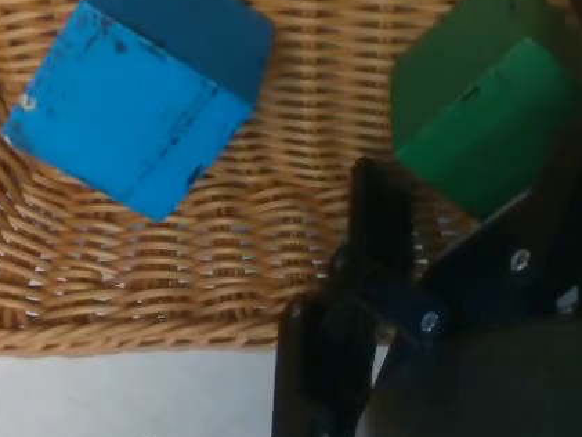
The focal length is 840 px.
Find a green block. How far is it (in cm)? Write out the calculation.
Location: (477, 114)
Edge pixels: (417, 177), (560, 13)
Size in the image = sqrt((560 - 417)**2 + (177 - 13)**2) = 218 px
Actual size ~ 6.2 cm
Depth = focal length * actual size / size in the image = 840 * 6.2 / 218 = 23.9 cm
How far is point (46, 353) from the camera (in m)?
0.277
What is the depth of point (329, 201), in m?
0.300
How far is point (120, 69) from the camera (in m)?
0.212
